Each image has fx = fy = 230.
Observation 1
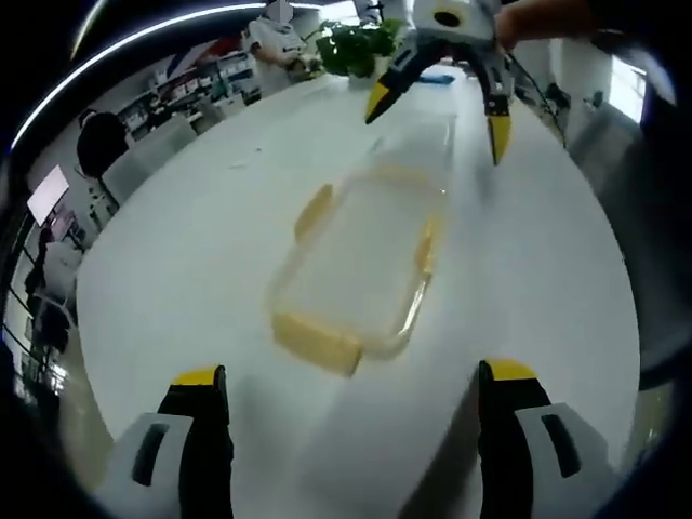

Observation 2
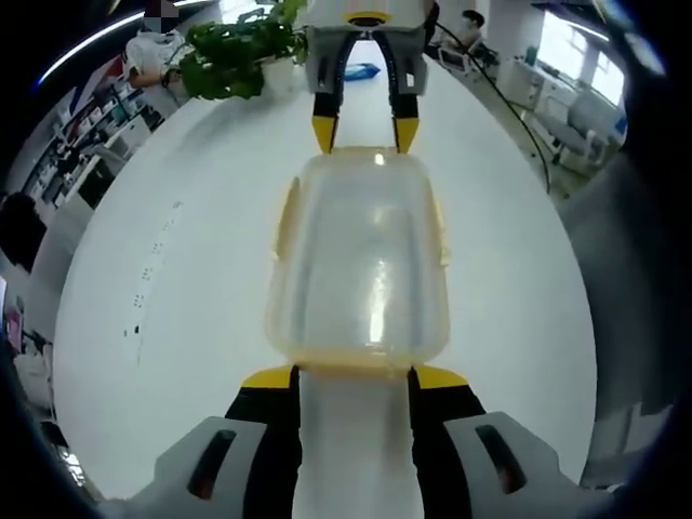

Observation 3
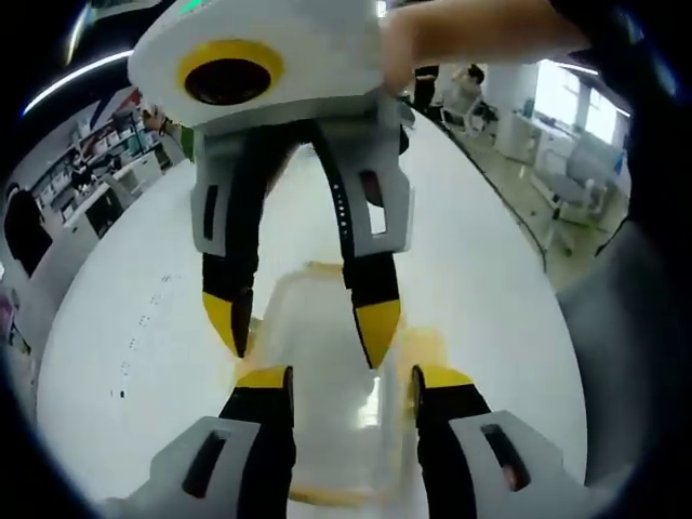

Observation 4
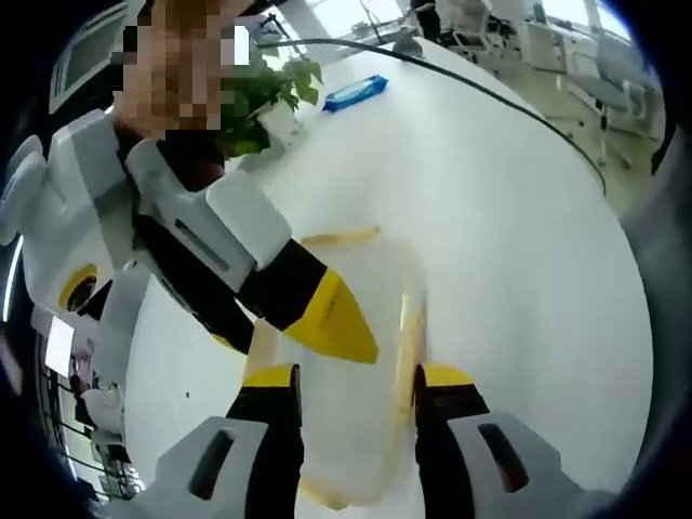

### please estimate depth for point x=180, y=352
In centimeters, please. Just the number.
30.6

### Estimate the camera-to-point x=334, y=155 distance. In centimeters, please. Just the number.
37.1

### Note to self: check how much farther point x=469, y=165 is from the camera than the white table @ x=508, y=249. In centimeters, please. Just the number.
6.4

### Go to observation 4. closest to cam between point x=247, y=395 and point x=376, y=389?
point x=247, y=395

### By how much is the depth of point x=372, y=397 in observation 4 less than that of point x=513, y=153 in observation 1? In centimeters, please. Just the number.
10.1

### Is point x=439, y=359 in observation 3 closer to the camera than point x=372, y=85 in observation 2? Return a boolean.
true

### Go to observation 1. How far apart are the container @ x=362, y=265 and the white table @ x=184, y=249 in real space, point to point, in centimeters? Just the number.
22.2

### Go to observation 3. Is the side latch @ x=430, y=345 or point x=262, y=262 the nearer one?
side latch @ x=430, y=345

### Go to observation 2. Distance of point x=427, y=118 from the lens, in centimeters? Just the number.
35.6

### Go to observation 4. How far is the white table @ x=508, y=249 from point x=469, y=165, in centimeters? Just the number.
12.2

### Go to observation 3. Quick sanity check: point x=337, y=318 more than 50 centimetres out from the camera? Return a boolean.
false

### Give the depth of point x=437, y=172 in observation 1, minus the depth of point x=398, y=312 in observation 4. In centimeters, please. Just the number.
4.9

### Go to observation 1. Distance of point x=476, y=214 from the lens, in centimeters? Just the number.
19.2

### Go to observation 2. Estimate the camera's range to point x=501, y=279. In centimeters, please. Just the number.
20.0

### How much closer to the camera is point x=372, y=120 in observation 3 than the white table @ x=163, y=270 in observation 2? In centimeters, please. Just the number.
15.0

